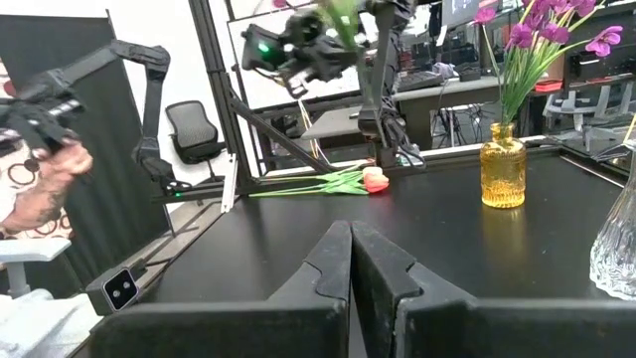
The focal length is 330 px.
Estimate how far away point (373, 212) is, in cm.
59.2
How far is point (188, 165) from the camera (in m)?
3.509
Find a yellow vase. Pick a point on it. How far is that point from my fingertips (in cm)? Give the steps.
Where the fingertips would meet: pixel (356, 236), depth ≈ 10.9 cm
Yellow vase: pixel (502, 154), depth ≈ 49.8 cm
Ahead = object depth − fingertip depth = 49.8 − 10.9 = 38.9 cm
Right of the fingertips ≈ 26.3 cm
Down from the fingertips ≈ -5.9 cm
Total distance = √(ahead² + right² + down²) = √(38.9² + 26.3² + (-5.9)²) = 47.3 cm
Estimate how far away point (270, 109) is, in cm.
350.6
